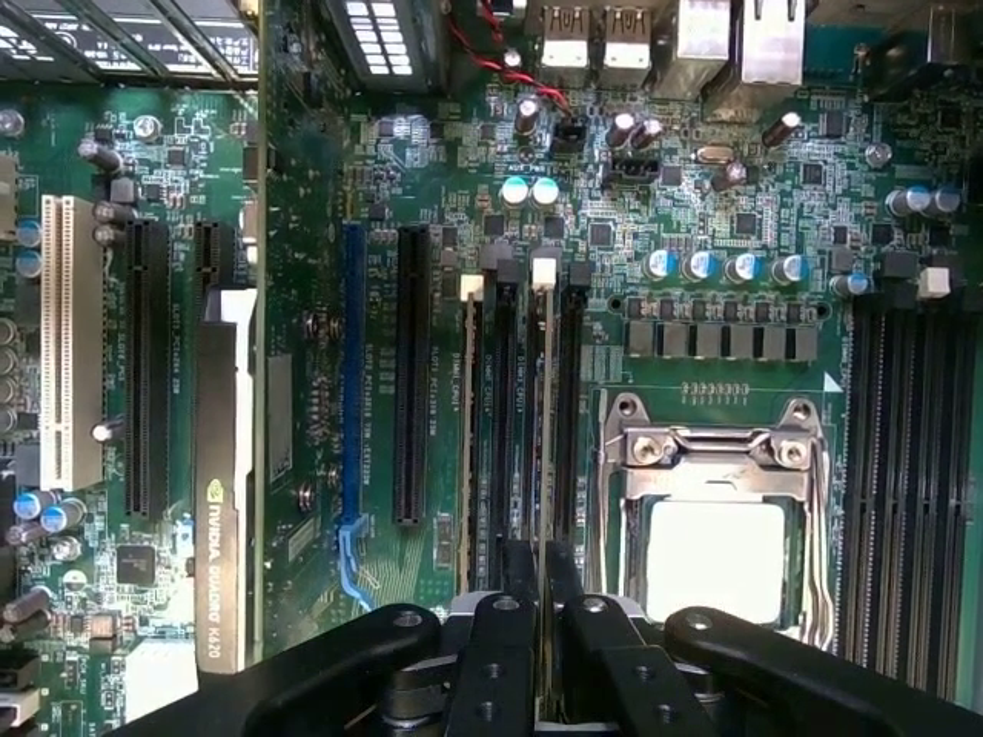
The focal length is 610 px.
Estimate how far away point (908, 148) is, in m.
0.190
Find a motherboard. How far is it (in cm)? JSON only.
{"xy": [461, 185], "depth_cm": 18.8}
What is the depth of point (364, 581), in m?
0.192
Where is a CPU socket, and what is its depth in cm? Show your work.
Location: (714, 522)
Edge pixels: (600, 516), (826, 522)
Apparent size = sqrt((826 - 600)^2 + (522 - 516)^2) = 226 px
True size ≈ 7.2 cm
Distance from the camera = focal length * true size / apparent size = 610 * 7.2 / 226 = 19.4 cm
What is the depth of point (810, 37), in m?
0.176
